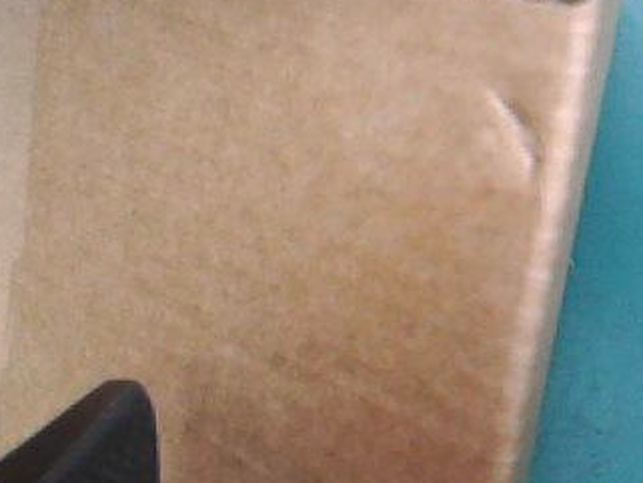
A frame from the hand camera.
Between point <77, 459> and point <13, 7>, the greater distance from the camera belongs to point <13, 7>.
Between point <55, 439> and point <591, 247>, the greater distance from the camera belongs to point <591, 247>.
Between point <613, 235> and point <91, 411>, the greater distance from the camera belongs to point <613, 235>.
Measured in 3D, the distance from point <13, 7> to point <55, 439> is 15.3 cm.
